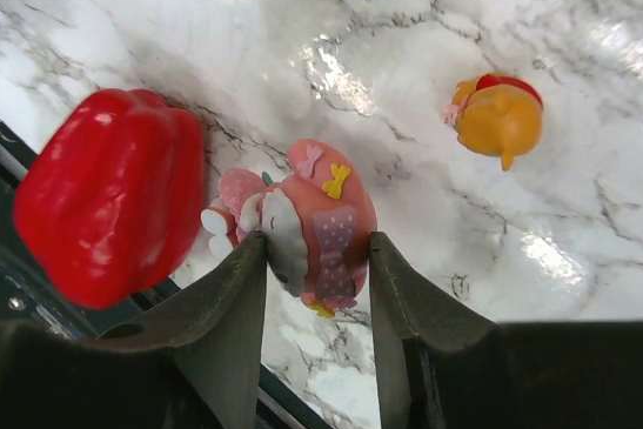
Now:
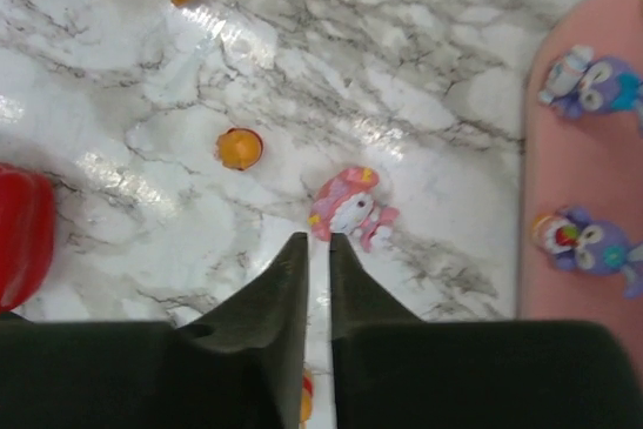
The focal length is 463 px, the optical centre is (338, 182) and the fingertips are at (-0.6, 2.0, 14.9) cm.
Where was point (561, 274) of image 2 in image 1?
out of view
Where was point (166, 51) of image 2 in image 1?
out of view
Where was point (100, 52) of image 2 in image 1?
out of view
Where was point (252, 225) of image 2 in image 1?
[485, 238]
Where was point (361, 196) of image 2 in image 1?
out of view
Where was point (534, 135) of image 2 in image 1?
out of view
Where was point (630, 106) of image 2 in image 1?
out of view
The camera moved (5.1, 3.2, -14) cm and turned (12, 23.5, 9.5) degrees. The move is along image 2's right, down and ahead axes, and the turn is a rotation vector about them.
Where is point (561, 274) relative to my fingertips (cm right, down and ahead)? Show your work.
Same point in image 1: out of view, so can't triangulate
Estimated depth ≈ 34.4 cm
Right of the camera = (x − centre x) × depth ÷ focal length = (561 − 338) × 34.4 ÷ 463 = 16.6 cm
Down from the camera = (y − centre y) × depth ÷ focal length = (274 − 182) × 34.4 ÷ 463 = 6.8 cm
Offset = (right, down, depth) − fingertips = (16.6, 6.8, 34.4) − (-0.6, 2.0, 14.9) = (17.2, 4.8, 19.5) cm
Is that point where the fingertips would close? no
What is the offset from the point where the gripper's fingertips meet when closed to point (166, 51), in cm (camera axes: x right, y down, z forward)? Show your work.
Same point in image 1: out of view, so can't triangulate
Estimated depth ≈ 31.9 cm
Right of the camera = (x − centre x) × depth ÷ focal length = (166 − 338) × 31.9 ÷ 463 = -11.9 cm
Down from the camera = (y − centre y) × depth ÷ focal length = (51 − 182) × 31.9 ÷ 463 = -9.0 cm
Offset = (right, down, depth) − fingertips = (-11.9, -9.0, 31.9) − (-0.6, 2.0, 14.9) = (-11.3, -11.0, 17.0) cm
Is that point where the fingertips would close? no
